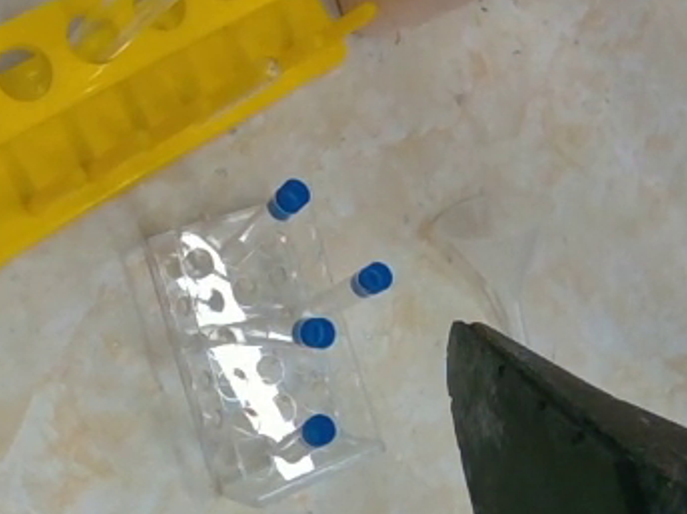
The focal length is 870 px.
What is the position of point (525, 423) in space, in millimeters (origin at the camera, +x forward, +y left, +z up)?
(119, -23, -22)

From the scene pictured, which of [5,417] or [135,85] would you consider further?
[135,85]

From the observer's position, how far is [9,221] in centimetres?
36.2

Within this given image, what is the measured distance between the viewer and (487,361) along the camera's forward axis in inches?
5.28

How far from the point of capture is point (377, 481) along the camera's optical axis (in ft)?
1.538

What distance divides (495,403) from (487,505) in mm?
17

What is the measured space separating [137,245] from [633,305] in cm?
33.5

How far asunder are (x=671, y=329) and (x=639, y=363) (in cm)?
3.8

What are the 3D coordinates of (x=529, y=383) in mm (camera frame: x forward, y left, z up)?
(119, -24, -16)

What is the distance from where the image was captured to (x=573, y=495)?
4.16 inches

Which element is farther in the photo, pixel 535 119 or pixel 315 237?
pixel 535 119

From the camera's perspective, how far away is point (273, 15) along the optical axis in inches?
17.63

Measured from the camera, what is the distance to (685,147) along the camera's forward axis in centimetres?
63.5

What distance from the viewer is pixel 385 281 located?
1.250 ft

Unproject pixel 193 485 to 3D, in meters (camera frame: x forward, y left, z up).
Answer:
(0.411, 0.073, -0.109)

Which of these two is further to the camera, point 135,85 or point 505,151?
point 505,151

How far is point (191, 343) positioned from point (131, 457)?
0.061 meters

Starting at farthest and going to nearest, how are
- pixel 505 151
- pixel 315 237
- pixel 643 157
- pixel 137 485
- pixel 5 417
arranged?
pixel 643 157, pixel 505 151, pixel 315 237, pixel 137 485, pixel 5 417

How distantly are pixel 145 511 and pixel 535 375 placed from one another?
0.318m

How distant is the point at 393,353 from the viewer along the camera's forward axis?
484mm

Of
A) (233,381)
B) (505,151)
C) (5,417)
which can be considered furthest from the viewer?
(505,151)

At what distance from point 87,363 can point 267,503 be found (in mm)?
115

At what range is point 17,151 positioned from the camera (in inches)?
14.45
